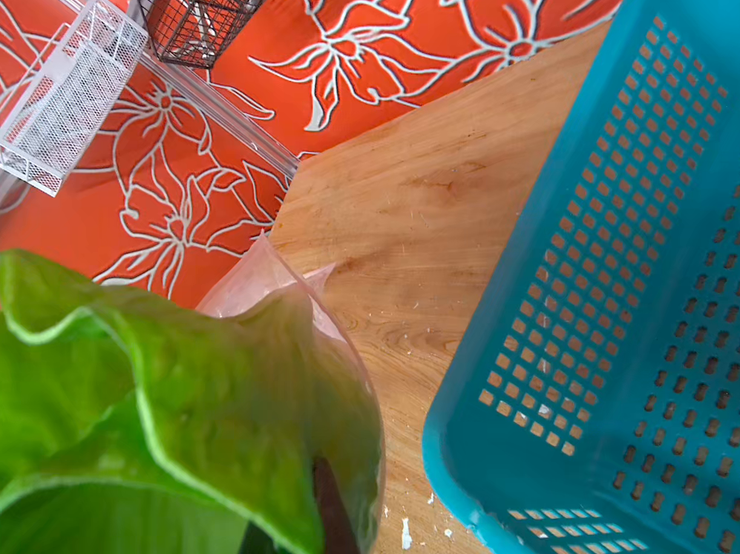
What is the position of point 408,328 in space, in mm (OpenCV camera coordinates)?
(34, 48, 435)

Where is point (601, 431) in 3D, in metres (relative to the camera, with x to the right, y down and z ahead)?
(0.136, 0.087, 0.283)

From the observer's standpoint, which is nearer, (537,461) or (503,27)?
(537,461)

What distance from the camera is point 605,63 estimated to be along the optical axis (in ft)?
0.90

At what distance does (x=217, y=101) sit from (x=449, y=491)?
2.483ft

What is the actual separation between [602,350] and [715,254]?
88 mm

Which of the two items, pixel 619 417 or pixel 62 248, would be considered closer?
pixel 619 417

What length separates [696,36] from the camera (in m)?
0.30

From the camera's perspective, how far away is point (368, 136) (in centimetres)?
68.3

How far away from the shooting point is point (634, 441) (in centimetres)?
27.4

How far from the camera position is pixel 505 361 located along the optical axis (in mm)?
254

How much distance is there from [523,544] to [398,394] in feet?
0.73

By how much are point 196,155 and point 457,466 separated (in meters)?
0.71

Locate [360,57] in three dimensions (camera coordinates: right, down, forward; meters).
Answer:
(-0.018, -0.298, 0.579)

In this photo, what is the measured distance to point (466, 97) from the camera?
1.775 ft

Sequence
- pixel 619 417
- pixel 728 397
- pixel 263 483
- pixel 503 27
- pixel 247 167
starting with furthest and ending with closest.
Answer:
pixel 247 167 > pixel 503 27 > pixel 619 417 > pixel 728 397 > pixel 263 483

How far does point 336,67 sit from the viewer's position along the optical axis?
1.989 feet

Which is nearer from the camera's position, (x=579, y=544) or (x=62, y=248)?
(x=579, y=544)

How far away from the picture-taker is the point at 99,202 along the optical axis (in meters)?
0.62

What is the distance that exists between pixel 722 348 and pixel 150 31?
30.21 inches

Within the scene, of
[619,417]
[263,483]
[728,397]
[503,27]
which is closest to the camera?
[263,483]

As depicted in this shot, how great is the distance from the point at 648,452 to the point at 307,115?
0.65 m

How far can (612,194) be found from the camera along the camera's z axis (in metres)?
0.28
